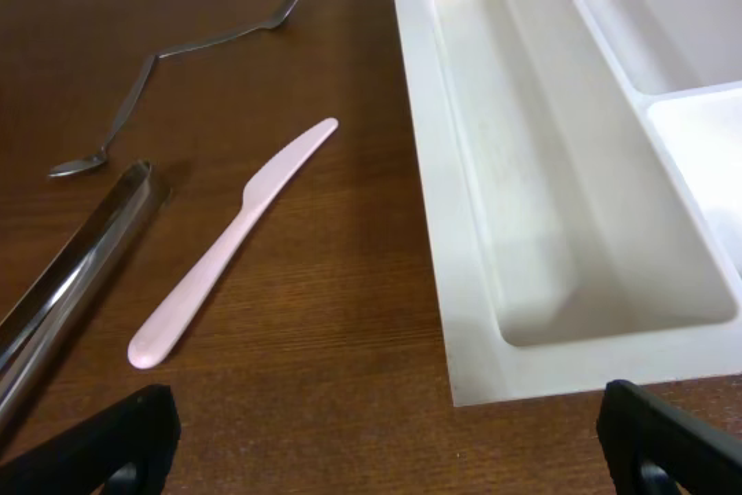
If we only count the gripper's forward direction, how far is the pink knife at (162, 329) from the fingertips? about 10.8cm
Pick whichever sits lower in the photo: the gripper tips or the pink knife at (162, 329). the gripper tips
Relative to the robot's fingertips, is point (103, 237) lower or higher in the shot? higher
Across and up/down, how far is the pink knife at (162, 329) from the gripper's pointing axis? left 11.2cm, then down 5.9cm
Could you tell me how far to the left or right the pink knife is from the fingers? left 11.2cm
